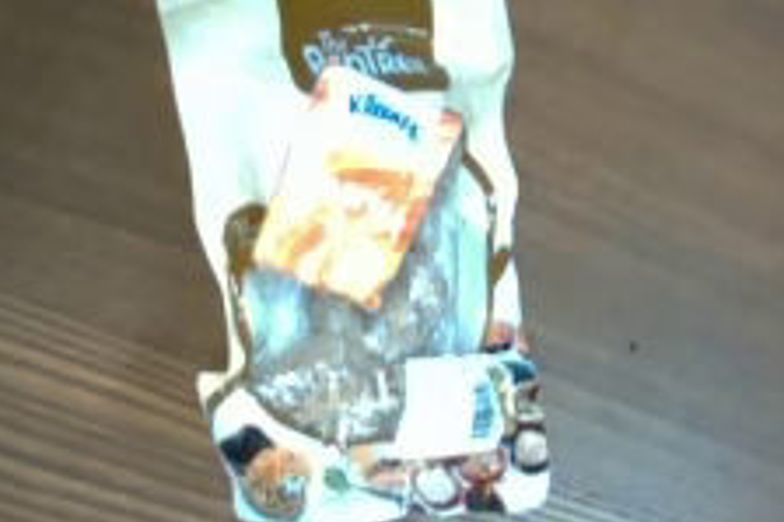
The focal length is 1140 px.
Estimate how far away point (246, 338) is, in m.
0.433
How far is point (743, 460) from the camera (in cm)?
52.2
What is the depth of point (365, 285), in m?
0.418
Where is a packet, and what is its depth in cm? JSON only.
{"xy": [334, 40], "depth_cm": 42.9}
